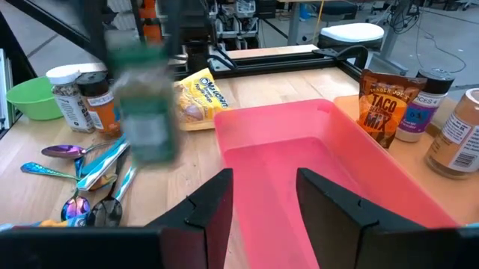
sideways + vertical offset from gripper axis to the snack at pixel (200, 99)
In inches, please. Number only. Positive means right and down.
-3.2, 1.3
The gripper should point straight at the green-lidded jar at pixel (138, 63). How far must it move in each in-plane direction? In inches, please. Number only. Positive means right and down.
-3.3, -1.7
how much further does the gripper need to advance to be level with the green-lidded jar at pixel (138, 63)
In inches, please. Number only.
3.3
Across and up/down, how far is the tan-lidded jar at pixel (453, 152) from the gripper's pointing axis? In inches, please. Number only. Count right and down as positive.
10.5, 3.0
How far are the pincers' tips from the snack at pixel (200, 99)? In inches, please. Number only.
12.8
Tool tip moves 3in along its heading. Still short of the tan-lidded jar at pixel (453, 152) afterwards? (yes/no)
yes
